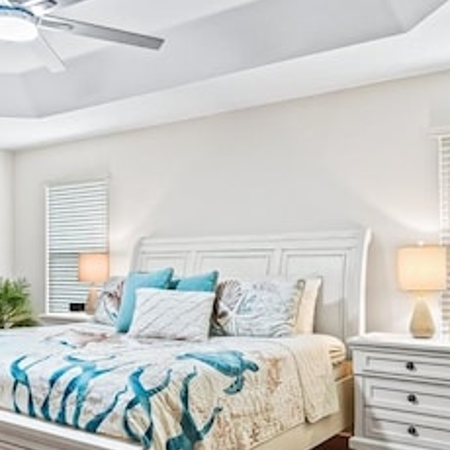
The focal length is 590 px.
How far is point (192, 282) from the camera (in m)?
4.098
